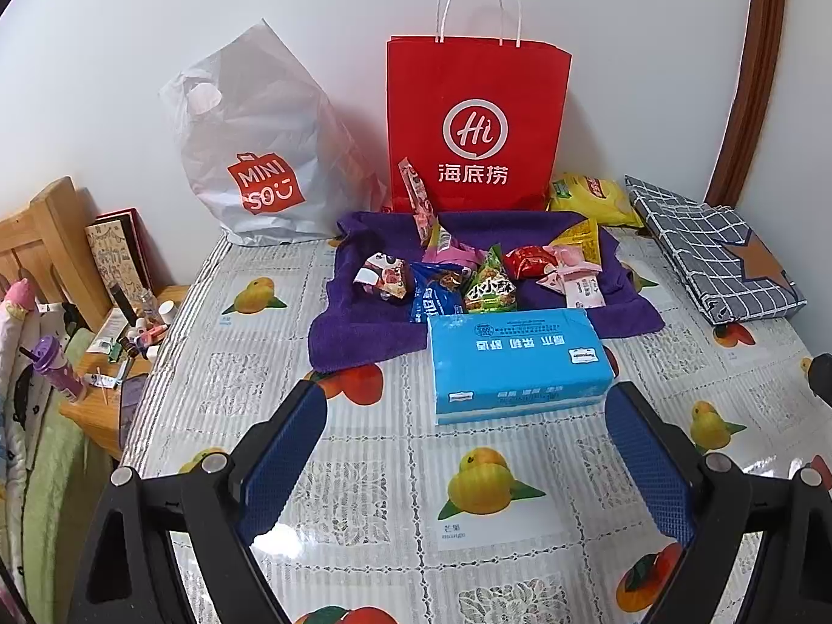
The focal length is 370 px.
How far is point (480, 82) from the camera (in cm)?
40.9
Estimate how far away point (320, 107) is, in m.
0.40
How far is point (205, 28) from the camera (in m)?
0.38
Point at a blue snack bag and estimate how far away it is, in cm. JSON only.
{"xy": [436, 281], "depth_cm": 35.7}
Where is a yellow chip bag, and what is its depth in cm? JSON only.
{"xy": [598, 199], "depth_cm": 57.3}
